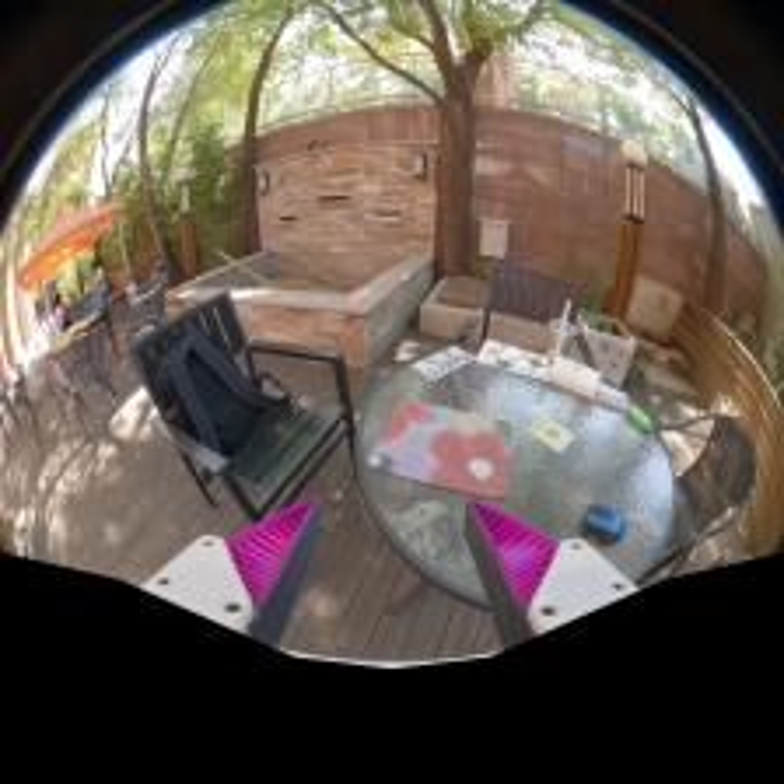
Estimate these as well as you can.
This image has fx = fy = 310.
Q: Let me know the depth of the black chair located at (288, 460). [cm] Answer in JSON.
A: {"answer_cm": 93.8}
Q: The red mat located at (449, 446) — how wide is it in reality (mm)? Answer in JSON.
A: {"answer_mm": 255}
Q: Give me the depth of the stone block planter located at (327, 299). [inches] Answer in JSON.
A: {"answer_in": 80.5}
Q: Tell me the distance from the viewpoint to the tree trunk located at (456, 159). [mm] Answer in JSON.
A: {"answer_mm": 2419}
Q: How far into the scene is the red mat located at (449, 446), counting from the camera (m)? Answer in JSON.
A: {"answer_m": 0.580}
